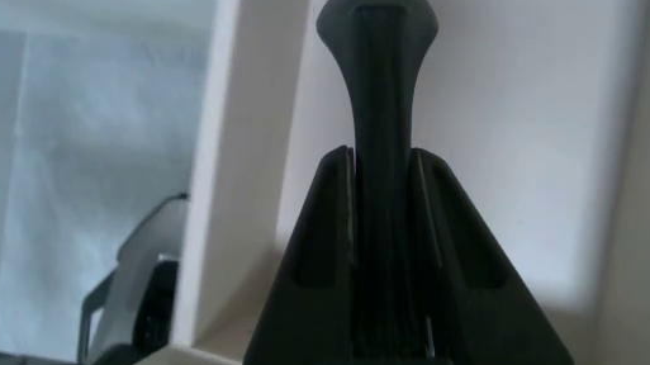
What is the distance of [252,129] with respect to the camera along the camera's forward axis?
39.5 centimetres

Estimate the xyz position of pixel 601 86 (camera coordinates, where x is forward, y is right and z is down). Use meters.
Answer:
(0.384, 0.270, -0.094)

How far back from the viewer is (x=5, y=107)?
3.333 feet

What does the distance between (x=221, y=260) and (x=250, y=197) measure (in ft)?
0.223

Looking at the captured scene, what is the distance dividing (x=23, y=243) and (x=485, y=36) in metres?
1.227

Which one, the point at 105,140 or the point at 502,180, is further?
the point at 105,140

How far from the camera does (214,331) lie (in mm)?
375

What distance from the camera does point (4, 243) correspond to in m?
1.141

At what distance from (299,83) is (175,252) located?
1.298 ft

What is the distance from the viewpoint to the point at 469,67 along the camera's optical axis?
0.424 meters

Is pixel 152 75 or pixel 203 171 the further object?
pixel 152 75

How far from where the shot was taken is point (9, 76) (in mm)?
1005

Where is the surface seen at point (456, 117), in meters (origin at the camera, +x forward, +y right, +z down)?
(0.430, 0.140, -0.069)

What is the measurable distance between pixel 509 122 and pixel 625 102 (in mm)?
106

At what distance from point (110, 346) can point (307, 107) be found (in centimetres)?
58.2

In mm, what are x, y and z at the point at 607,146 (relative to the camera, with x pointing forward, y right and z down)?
(381, 273, -35)

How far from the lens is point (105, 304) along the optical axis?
756mm

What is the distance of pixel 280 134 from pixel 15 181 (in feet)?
3.198

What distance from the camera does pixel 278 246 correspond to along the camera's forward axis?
46.4 cm

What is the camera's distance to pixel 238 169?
386mm

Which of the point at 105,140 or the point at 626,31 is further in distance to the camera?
the point at 105,140
